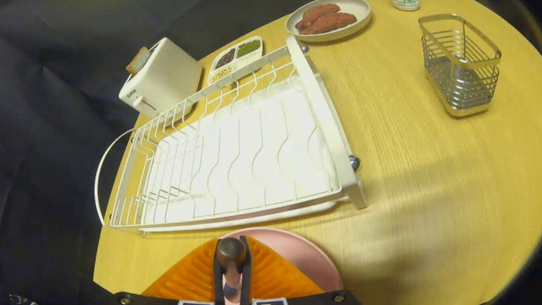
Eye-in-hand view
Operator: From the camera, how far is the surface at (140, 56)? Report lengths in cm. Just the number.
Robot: 45.1
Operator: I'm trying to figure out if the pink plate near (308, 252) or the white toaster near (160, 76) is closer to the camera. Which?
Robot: pink plate
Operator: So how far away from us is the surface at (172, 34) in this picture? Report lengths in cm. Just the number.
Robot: 58.5
